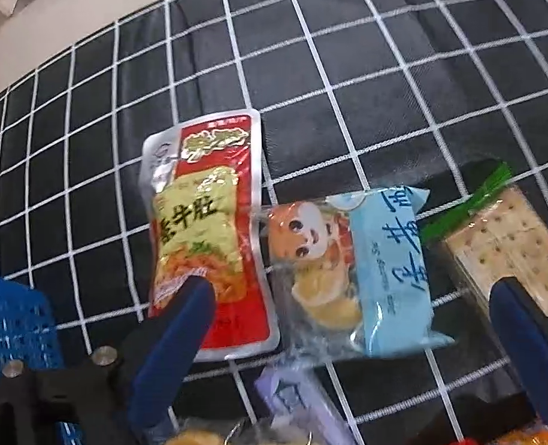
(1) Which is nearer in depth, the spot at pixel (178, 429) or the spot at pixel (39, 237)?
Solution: The spot at pixel (178, 429).
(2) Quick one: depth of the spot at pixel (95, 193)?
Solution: Around 23.8 cm.
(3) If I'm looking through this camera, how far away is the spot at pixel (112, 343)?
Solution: Around 21.3 cm.
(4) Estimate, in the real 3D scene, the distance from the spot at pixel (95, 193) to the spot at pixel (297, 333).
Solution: Around 17.0 cm.
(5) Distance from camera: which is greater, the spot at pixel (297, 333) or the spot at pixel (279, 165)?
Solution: The spot at pixel (279, 165).
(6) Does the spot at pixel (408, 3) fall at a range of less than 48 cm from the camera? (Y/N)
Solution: Y.
